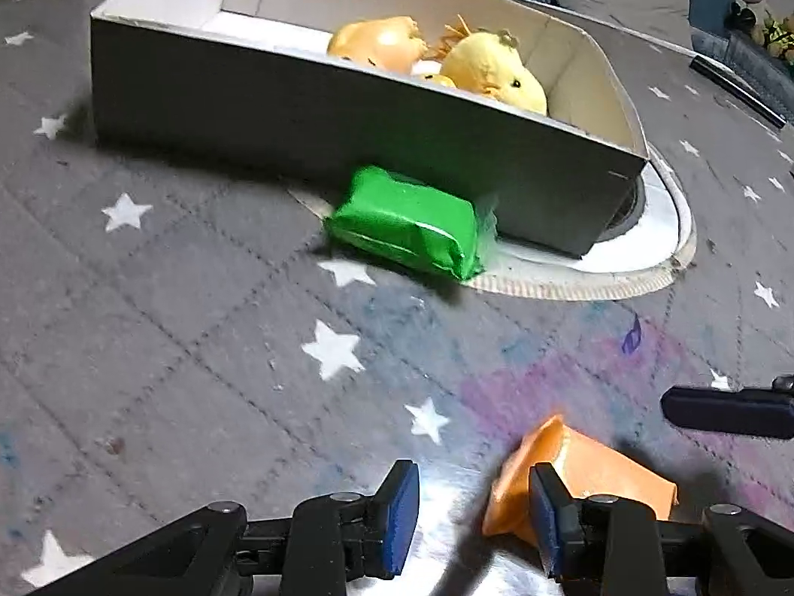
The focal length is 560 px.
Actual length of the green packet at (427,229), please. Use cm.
About 6.0 cm

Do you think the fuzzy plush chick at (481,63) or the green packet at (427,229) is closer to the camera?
The green packet

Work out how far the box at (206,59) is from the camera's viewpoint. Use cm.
About 20.1 cm

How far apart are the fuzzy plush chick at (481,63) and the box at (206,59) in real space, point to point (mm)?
About 170 mm

